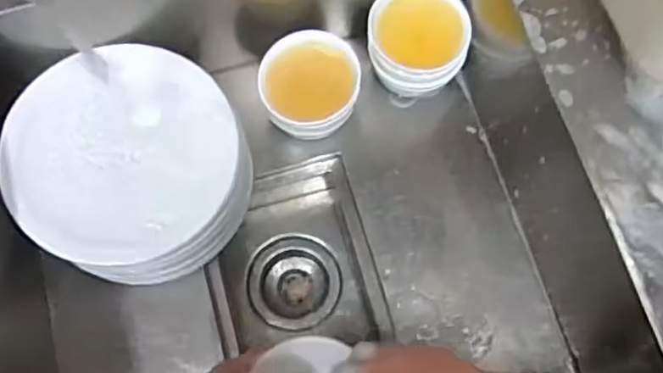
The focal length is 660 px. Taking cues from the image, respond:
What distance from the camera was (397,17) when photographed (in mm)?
727

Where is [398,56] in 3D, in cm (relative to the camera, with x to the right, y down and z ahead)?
(7.5, -14.6, 74.5)

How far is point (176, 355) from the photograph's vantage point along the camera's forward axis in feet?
2.367

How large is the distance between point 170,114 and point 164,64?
5.4cm

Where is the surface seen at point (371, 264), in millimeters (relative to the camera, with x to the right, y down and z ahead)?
(46, 89, 757)

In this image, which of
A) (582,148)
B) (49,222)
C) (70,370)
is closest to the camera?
(582,148)

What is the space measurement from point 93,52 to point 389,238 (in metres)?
0.377

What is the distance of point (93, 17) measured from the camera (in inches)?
27.02

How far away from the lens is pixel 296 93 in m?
0.713

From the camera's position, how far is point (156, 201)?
0.658 m

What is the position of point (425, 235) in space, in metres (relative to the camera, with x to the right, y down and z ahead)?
(0.106, 0.055, 0.754)

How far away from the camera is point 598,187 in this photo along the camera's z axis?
566 mm

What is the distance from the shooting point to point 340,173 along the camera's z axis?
2.601ft

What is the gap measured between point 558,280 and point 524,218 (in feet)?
0.255

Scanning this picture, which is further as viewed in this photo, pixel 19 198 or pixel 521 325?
pixel 521 325

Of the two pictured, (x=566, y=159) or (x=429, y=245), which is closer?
(x=566, y=159)

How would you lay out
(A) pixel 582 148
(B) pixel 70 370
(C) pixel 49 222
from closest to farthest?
(A) pixel 582 148, (C) pixel 49 222, (B) pixel 70 370

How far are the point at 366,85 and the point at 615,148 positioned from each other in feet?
1.110

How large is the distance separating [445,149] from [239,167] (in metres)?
0.255

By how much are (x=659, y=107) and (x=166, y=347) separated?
548 mm

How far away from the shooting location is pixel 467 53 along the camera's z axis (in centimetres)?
75.0

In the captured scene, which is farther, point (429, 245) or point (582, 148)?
point (429, 245)

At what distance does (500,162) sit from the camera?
77.2 centimetres
